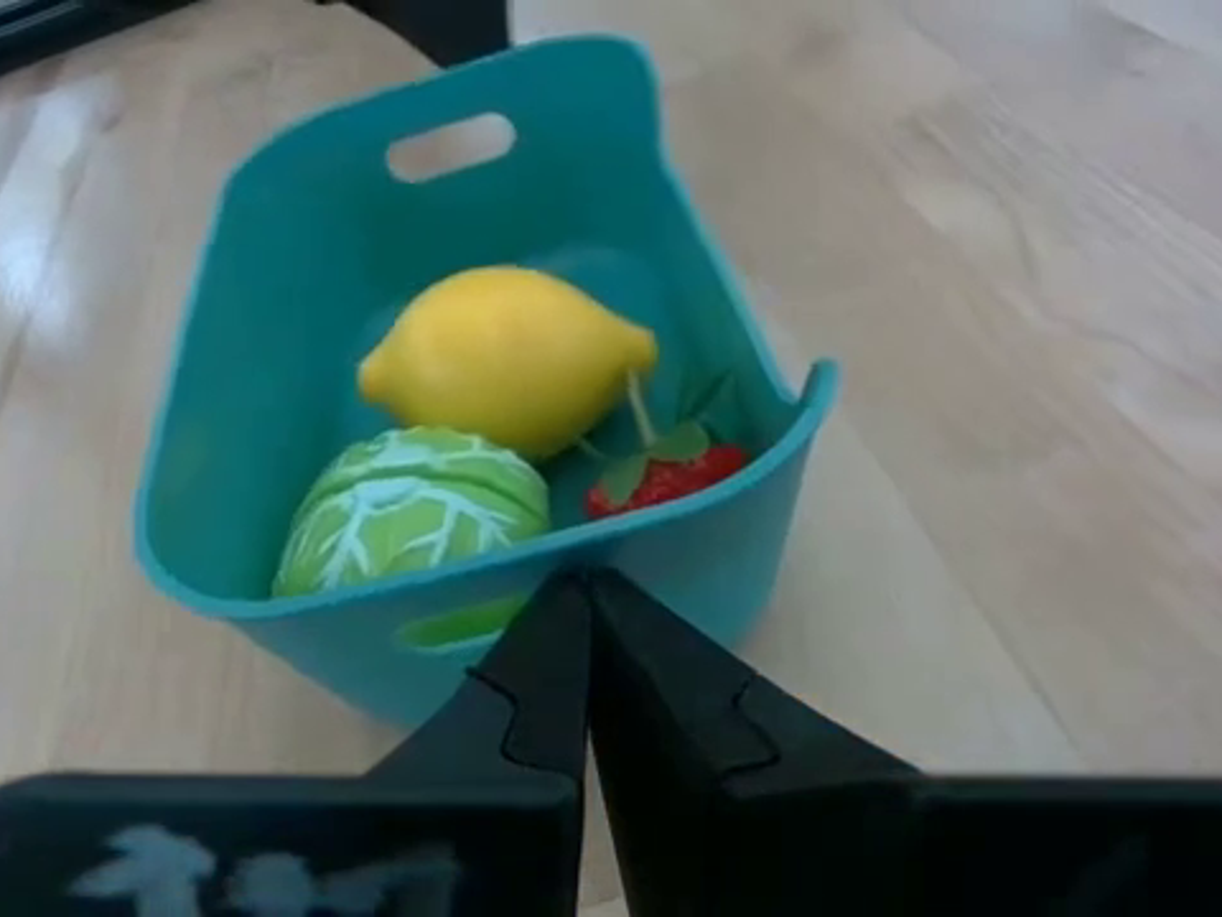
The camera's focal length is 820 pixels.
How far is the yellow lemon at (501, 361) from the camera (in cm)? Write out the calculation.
Real size ≈ 4.8 cm
Edges: (408, 306), (598, 420)
Size in the image = √((598 − 408)² + (420 − 306)²) = 222 px
Depth = focal length × real size ÷ size in the image = 820 × 4.8 ÷ 222 = 17.7 cm
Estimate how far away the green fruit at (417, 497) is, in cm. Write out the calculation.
Real size ≈ 4.8 cm
Edges: (293, 524), (537, 472)
Size in the image = √((537 − 293)² + (524 − 472)²) = 249 px
Depth = focal length × real size ÷ size in the image = 820 × 4.8 ÷ 249 = 15.8 cm
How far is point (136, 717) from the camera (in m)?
0.17
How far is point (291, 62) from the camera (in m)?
0.38
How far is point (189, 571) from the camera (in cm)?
14.0
